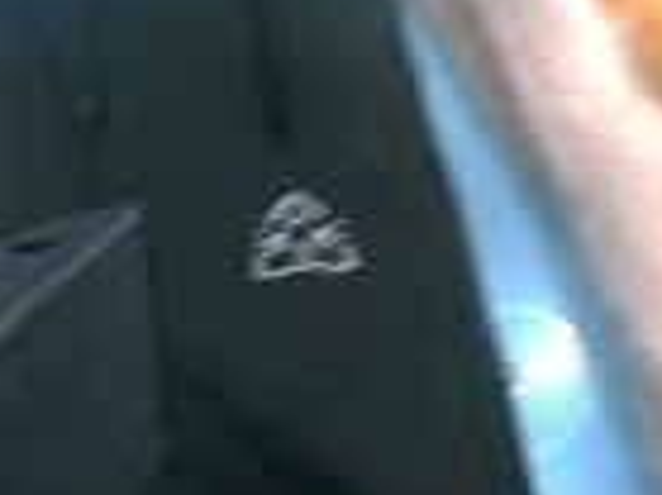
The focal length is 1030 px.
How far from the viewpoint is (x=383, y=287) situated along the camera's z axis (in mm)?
157

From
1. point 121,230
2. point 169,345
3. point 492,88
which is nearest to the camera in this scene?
point 121,230

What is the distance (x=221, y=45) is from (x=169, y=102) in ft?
0.042

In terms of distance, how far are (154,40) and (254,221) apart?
3.5 cm

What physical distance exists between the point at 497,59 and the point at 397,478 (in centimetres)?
7.8

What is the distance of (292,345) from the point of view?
5.96 inches

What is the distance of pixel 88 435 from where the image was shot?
8.6 cm

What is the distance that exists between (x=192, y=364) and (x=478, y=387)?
4.2cm

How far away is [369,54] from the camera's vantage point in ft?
0.561

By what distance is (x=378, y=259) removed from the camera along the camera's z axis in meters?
0.158

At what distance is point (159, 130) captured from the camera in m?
0.164

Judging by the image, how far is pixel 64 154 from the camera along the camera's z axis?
6.46 inches

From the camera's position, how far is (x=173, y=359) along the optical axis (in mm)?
150

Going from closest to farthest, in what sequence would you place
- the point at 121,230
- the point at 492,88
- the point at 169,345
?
the point at 121,230 < the point at 169,345 < the point at 492,88

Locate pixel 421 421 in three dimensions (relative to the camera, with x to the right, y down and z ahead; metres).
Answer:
(0.014, 0.026, 0.152)

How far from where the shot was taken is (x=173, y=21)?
171 millimetres

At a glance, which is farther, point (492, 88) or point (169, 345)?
point (492, 88)

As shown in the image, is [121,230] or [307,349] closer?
[121,230]

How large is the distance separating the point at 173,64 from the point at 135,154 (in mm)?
16

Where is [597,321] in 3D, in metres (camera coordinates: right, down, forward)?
(0.047, 0.013, 0.177)

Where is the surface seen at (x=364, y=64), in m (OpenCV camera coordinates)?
(0.006, -0.030, 0.170)

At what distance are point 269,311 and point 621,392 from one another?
63 mm
